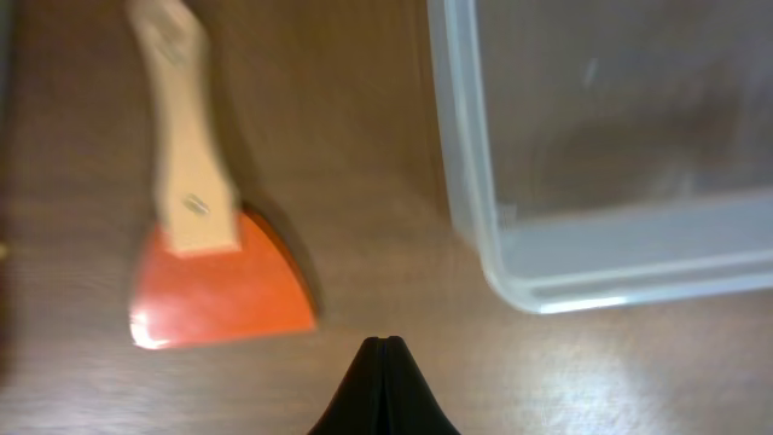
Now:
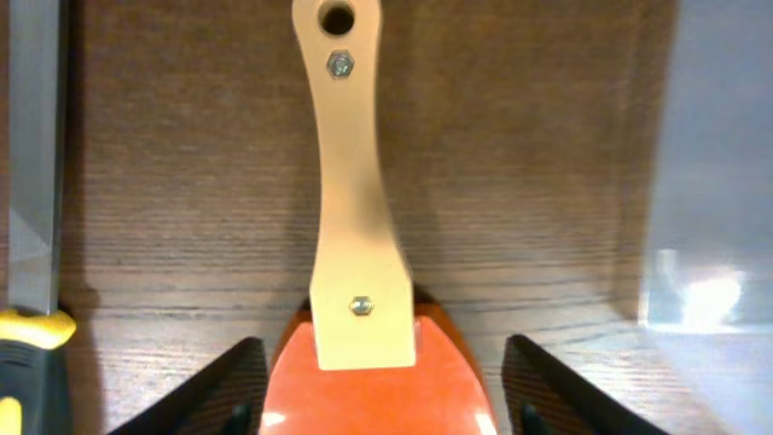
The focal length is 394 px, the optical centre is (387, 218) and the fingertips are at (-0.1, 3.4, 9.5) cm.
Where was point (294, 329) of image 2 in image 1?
[151, 229]
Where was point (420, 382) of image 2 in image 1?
[248, 265]
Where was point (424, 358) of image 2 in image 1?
[249, 248]
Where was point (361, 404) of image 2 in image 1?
[206, 281]
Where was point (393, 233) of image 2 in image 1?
[216, 157]
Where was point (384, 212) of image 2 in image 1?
[210, 143]
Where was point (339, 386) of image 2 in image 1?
[188, 268]
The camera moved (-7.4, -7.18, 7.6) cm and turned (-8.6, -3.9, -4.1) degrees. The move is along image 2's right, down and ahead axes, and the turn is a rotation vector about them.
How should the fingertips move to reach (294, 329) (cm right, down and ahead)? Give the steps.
Match in image 1: (151, 229)
Lens distortion: small
Corrected for the turn = (151, 229) rotated by (8.6, 3.9, 4.1) degrees = (186, 155)
Disparity in y = 155 - 329 = -174 px
Pixels from centre = 155 - 218 = -63 px
Depth = (focal length * move down - pixels from centre * move ahead) / disparity = (394 * (-7.18) - (-63) * 7.6) / (-174) = (-2828.92 - (-478.8)) / (-174) = -2350.12 / (-174) = 13.5 cm
Right of the camera = (x - centre x) * depth / focal length = (294 - 387) * 13.5 / 394 = -3.2 cm
Down from the camera = (y - centre y) * depth / focal length = (329 - 218) * 13.5 / 394 = 3.8 cm
Offset = (right, down, depth) - fingertips = (-3.2, 3.8, 13.5) - (-0.1, 3.4, 9.5) = (-3.1, 0.4, 4.0) cm
Between the fingers? no
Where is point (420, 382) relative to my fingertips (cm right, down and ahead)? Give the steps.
Match in image 1: (248, 265)
Lens distortion: small
Corrected for the turn = (248, 265) rotated by (8.6, 3.9, 4.1) degrees = (277, 196)
Disparity in y = 196 - 382 = -186 px
Pixels from centre = 196 - 218 = -22 px
Depth = (focal length * move down - pixels from centre * move ahead) / disparity = (394 * (-7.18) - (-22) * 7.6) / (-186) = (-2828.92 - (-167.2)) / (-186) = -2661.72 / (-186) = 14.3 cm
Right of the camera = (x - centre x) * depth / focal length = (420 - 387) * 14.3 / 394 = 1.2 cm
Down from the camera = (y - centre y) * depth / focal length = (382 - 218) * 14.3 / 394 = 6.0 cm
Offset = (right, down, depth) - fingertips = (1.2, 6.0, 14.3) - (-0.1, 3.4, 9.5) = (1.3, 2.6, 4.8) cm
Between the fingers? no
